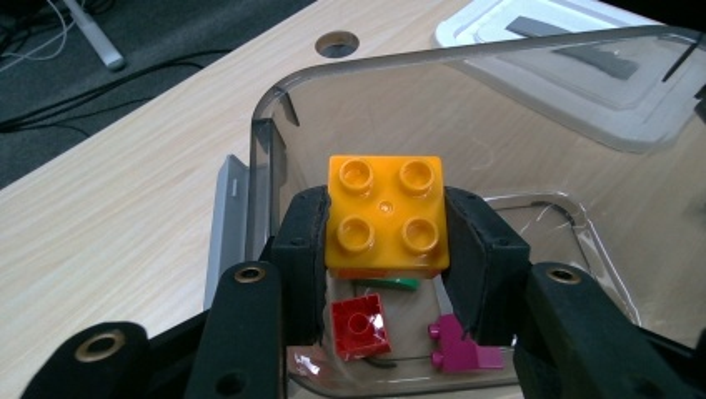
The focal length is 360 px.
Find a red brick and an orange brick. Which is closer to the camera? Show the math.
Red brick: at (362, 326), depth ≈ 22.1 cm
Orange brick: at (383, 218), depth ≈ 10.0 cm
Depths: 10.0 < 22.1
Closer to the camera: orange brick
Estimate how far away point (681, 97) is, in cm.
19.4
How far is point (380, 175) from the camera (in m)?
0.11
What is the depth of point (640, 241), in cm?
26.1
